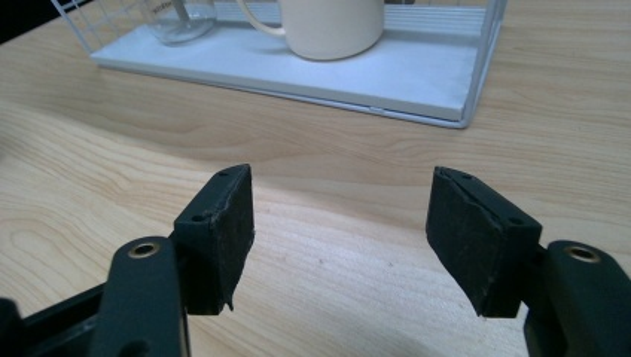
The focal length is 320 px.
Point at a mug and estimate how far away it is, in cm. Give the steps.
Location: (329, 29)
Endpoints: (259, 29), (381, 29)
Size in the image = 381 - 259 = 122 px
Physical size ≈ 9.7 cm
Distance = focal length · physical size / size in the image = 320 · 9.7 / 122 = 25.4 cm
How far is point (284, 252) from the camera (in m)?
0.167
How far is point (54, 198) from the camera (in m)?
0.226
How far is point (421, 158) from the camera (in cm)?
19.6
